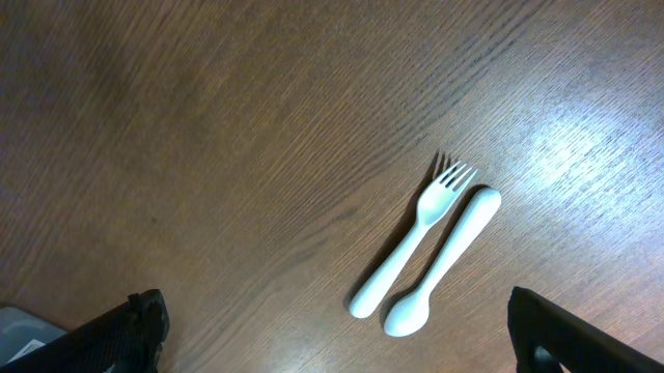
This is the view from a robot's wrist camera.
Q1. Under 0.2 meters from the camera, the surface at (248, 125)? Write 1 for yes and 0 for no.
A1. 0

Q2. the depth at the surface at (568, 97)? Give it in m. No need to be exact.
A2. ~0.23 meters

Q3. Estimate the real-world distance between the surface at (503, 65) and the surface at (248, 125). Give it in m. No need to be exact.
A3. ~0.18 meters

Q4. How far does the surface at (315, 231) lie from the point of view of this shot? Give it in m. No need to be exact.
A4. ~0.27 meters

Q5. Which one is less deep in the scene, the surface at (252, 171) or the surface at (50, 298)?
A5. the surface at (252, 171)

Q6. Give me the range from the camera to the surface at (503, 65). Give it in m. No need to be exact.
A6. ~0.23 meters

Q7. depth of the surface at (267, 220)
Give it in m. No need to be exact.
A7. ~0.27 meters

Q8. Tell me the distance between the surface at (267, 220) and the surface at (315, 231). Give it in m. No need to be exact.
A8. ~0.04 meters

